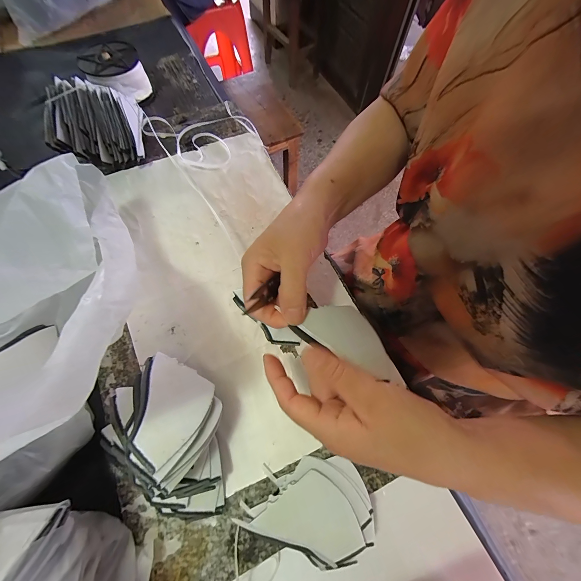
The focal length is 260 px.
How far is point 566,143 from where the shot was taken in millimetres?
167

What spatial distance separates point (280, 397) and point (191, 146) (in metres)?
0.404

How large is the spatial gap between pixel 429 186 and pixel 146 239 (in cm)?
35.5

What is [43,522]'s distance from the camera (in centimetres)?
17.3

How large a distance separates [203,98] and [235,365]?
468 millimetres

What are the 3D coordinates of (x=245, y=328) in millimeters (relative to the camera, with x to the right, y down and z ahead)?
(-53, 45, 302)

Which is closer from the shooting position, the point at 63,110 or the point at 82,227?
the point at 82,227

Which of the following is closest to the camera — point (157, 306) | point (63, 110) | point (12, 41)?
point (157, 306)

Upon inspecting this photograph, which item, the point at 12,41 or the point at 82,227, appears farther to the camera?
the point at 12,41

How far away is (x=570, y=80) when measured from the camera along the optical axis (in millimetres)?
161

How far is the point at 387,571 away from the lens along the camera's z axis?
0.805 feet

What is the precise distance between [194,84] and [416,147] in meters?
0.445

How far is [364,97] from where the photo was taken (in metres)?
1.338

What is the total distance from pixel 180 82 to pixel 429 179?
1.602 ft

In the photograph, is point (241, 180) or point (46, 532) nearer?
point (46, 532)

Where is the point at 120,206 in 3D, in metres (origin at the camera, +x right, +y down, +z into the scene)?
(-0.239, -0.117, 0.362)

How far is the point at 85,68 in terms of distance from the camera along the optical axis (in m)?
0.402

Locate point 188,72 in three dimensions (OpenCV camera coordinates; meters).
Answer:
(-0.198, -0.423, 0.501)

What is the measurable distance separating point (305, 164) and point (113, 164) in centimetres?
119.3

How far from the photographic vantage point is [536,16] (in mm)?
170

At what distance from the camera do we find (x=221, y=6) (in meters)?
1.122

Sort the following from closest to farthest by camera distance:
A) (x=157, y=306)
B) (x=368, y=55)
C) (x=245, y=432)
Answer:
(x=245, y=432)
(x=157, y=306)
(x=368, y=55)

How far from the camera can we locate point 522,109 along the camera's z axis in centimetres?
18.3
